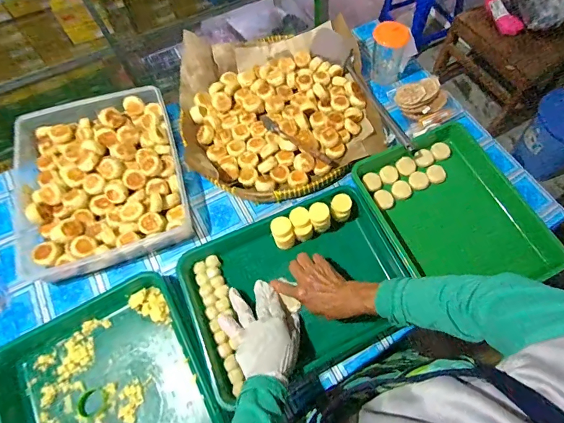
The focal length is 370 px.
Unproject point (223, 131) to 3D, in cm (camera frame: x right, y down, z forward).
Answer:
(-11.9, -17.5, 81.0)

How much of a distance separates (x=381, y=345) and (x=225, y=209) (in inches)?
15.29

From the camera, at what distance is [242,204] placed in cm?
76.0

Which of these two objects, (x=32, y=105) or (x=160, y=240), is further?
(x=32, y=105)

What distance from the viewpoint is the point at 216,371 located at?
0.610m

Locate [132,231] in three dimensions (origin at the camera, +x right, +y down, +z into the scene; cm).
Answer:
(-26.3, 3.2, 71.8)

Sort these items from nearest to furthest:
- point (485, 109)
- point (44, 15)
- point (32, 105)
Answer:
point (44, 15), point (32, 105), point (485, 109)

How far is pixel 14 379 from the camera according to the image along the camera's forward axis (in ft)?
2.139

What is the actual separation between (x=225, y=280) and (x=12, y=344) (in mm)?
332

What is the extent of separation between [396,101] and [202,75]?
0.447 metres

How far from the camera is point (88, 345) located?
0.673m

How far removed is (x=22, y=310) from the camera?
2.384 ft

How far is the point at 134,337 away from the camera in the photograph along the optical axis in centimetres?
67.3

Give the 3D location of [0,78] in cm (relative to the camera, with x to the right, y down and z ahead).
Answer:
(-88.3, -43.3, 130.4)

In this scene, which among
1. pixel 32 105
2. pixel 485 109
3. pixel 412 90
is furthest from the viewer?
pixel 485 109

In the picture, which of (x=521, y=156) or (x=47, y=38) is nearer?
(x=47, y=38)

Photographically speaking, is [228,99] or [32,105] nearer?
[228,99]

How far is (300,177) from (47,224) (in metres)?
0.468

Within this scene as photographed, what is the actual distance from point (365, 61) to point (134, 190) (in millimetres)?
631

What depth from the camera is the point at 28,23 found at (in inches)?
48.55

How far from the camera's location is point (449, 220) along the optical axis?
2.277ft

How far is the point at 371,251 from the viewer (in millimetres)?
682

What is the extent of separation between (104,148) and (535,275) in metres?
0.857
